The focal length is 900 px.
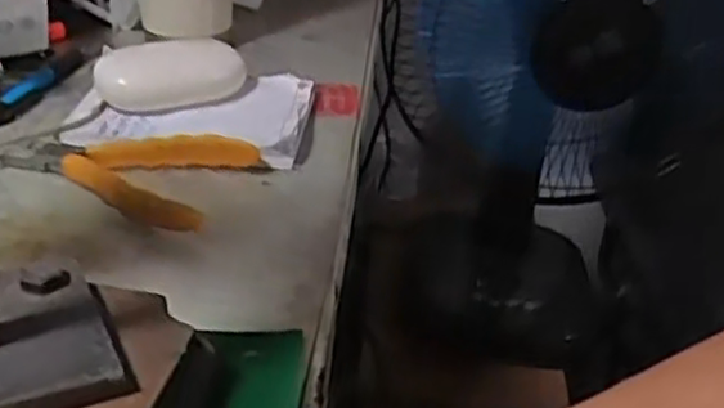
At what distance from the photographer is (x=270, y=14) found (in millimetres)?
782

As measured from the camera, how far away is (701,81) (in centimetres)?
76.9

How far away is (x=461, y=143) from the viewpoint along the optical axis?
2.638 ft

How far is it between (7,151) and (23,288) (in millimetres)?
194

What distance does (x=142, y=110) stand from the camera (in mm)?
573

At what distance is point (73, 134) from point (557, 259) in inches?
24.75

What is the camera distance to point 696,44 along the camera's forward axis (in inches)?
28.67

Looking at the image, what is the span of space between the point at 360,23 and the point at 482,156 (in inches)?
6.51

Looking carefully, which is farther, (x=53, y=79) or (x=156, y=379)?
(x=53, y=79)

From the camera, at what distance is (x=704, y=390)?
342mm

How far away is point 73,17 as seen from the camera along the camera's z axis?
69.2 centimetres

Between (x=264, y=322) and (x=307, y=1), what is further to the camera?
(x=307, y=1)

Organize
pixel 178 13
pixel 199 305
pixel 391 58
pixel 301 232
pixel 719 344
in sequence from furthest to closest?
pixel 391 58, pixel 178 13, pixel 301 232, pixel 199 305, pixel 719 344

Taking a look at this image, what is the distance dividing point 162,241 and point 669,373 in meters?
0.252

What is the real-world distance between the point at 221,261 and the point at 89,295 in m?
0.110

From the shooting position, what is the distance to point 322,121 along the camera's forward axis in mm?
584

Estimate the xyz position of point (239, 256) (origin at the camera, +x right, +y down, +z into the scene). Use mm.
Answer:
(-62, 27, 455)

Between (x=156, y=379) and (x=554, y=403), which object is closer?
(x=156, y=379)

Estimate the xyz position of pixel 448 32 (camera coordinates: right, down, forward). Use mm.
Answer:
(72, -142, 756)

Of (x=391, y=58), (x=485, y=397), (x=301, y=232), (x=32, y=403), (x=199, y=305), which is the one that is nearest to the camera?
(x=32, y=403)

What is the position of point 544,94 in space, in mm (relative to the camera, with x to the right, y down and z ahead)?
(146, -88, 727)

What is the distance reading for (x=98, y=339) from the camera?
329 mm

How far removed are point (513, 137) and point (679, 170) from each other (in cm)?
19.2
